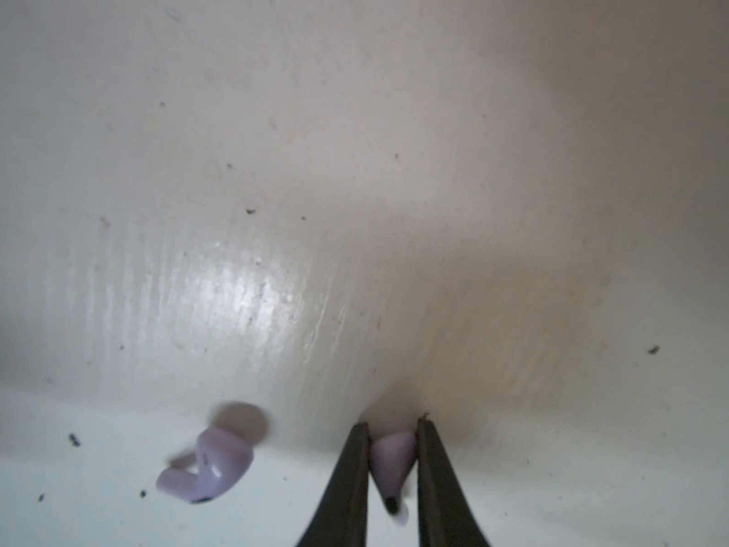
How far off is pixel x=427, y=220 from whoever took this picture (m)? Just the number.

0.08

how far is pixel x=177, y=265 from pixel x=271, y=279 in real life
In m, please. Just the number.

0.02

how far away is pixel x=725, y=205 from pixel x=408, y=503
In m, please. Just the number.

0.13

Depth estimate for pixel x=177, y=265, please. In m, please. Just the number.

0.08

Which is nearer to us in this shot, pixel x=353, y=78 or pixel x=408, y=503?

pixel x=353, y=78

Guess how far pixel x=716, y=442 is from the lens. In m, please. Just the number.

0.10

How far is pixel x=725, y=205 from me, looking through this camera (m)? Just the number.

0.07

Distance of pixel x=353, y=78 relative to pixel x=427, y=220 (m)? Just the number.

0.04

